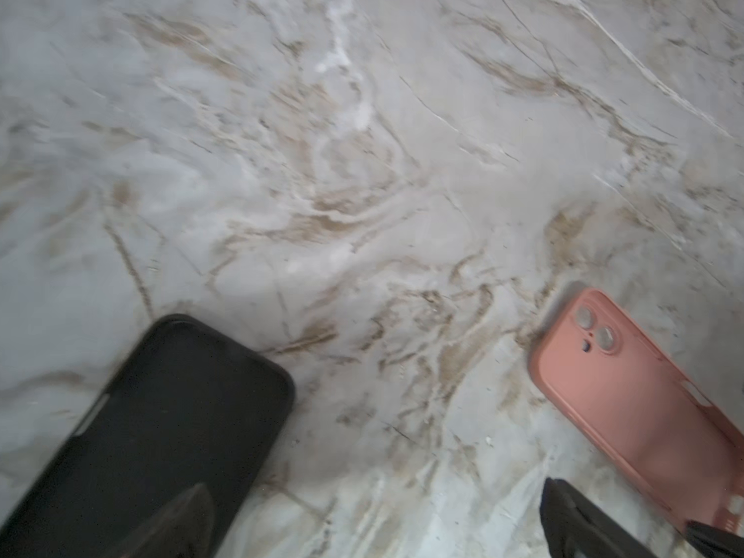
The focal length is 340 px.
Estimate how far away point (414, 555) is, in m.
0.162
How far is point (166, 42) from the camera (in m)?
0.203
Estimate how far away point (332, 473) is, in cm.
16.4
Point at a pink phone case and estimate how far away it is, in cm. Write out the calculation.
Location: (607, 377)
Opposite edges: (555, 323), (741, 512)
Apparent span = √((741 − 555)² + (512 − 323)²) = 265 px
True span ≈ 16.0 cm
Distance from the camera = focal length × true span / apparent span = 340 × 16.0 / 265 = 20.5 cm
